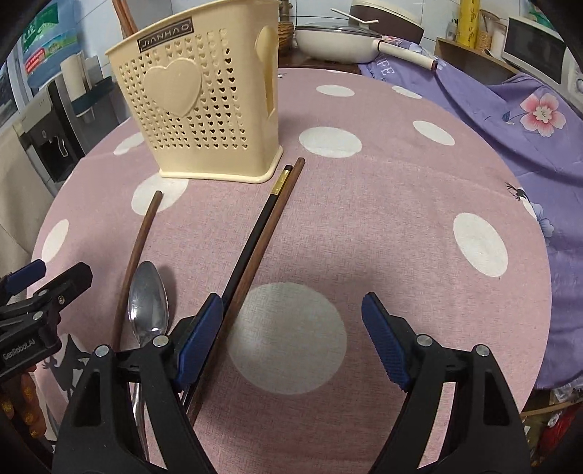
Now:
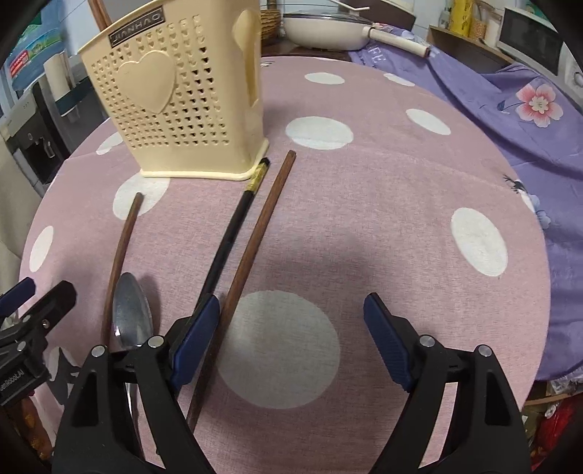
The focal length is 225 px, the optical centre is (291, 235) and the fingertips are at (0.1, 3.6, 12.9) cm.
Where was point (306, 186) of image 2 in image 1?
[317, 190]
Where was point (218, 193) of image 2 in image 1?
[235, 194]
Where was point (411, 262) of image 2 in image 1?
[414, 260]
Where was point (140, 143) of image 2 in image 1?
[161, 144]
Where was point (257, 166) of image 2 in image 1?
[273, 170]
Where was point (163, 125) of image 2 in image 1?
[186, 128]
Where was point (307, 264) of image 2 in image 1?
[317, 259]
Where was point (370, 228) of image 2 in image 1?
[375, 229]
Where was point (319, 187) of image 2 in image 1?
[329, 191]
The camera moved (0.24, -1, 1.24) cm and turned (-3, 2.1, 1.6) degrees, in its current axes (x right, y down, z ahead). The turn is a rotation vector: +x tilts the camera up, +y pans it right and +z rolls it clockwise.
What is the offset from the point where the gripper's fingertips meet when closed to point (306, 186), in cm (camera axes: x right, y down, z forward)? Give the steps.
Match in image 1: (317, 190)
Lens distortion: small
Without the rotation = (317, 190) rotated by (3, -2.1, -1.6) degrees = (307, 177)
Shift in y = 177 - 186 = -9 px, too small to triangulate
Depth by eye ≈ 17.5 cm
Right of the camera = (x - centre x) * depth / focal length = (306 - 291) * 17.5 / 225 = 1.2 cm
Down from the camera = (y - centre y) * depth / focal length = (186 - 235) * 17.5 / 225 = -3.8 cm
Offset = (right, down, depth) - fingertips = (1.2, -3.8, 17.5) - (0.1, 3.6, 12.9) = (1.1, -7.4, 4.6) cm
Would closing now pinch that exact spot? no
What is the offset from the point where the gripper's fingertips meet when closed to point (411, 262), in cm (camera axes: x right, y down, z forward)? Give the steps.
Match in image 1: (414, 260)
Lens distortion: significant, but it mostly cancels in the depth
Without the rotation = (414, 260) rotated by (3, -2.1, -1.6) degrees = (404, 245)
Shift in y = 245 - 262 = -17 px
Pixels from centre = 245 - 235 = 10 px
Depth = (focal length * move down - pixels from centre * move ahead) / shift = (225 * (-1) - 10 * 1.24) / (-17) = (-225 - 12.4) / (-17) = -237.4 / (-17) = 14.0 cm
Right of the camera ≈ 8.5 cm
Down from the camera ≈ 1.9 cm
Offset = (right, down, depth) - fingertips = (8.5, 1.9, 14.0) - (0.1, 3.6, 12.9) = (8.4, -1.7, 1.1) cm
Would closing now pinch that exact spot? no
